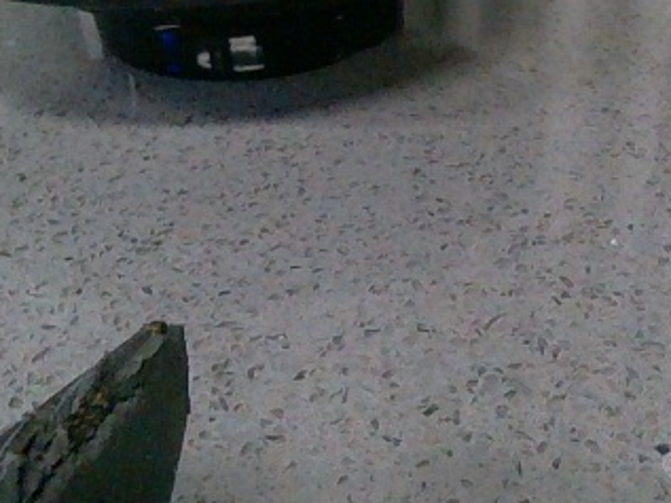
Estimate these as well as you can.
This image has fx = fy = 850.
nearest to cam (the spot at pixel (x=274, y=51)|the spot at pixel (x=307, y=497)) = spot at pixel (x=307, y=497)
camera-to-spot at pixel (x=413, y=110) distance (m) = 0.250
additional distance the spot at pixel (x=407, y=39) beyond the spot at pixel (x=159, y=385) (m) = 0.197
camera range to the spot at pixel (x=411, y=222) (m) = 0.201
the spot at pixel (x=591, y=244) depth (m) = 0.190
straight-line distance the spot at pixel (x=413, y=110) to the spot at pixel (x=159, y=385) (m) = 0.167
